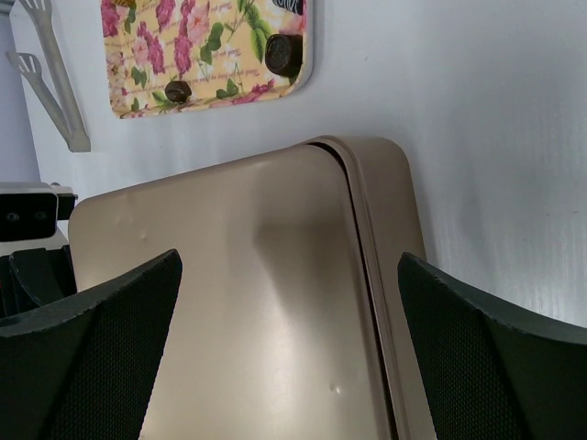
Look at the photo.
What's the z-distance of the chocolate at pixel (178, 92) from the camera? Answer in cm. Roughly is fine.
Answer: 32 centimetres
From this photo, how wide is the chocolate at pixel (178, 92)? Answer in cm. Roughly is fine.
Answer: 2 centimetres
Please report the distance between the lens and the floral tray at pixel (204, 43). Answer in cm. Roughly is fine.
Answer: 30 centimetres
